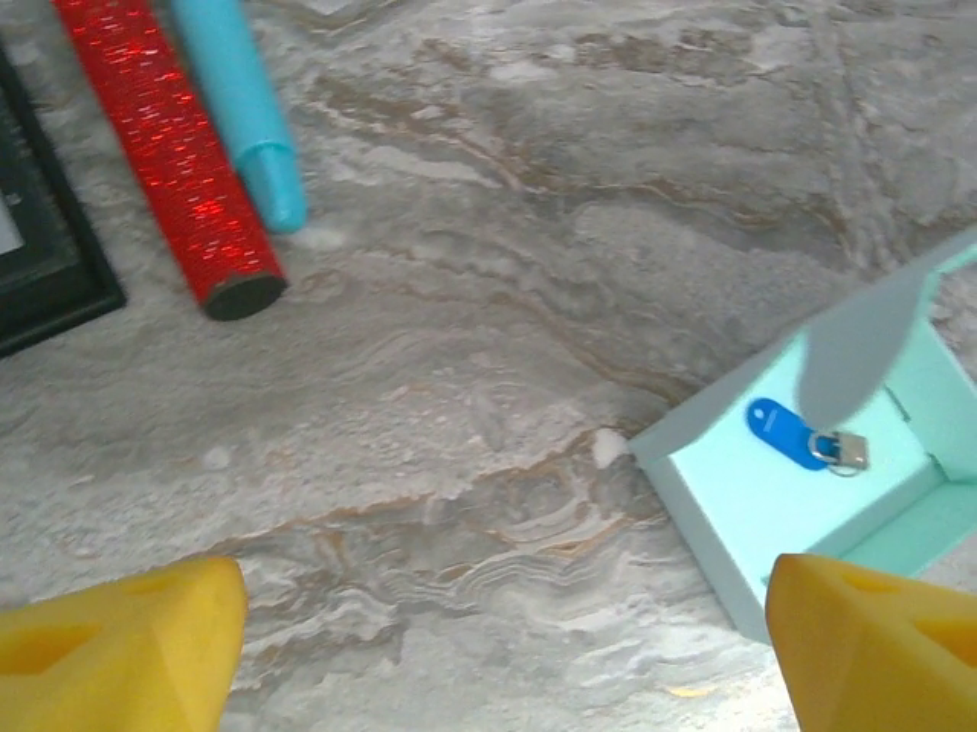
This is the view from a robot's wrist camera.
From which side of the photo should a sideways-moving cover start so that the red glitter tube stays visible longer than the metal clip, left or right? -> right
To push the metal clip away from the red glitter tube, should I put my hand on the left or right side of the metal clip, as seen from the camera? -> left
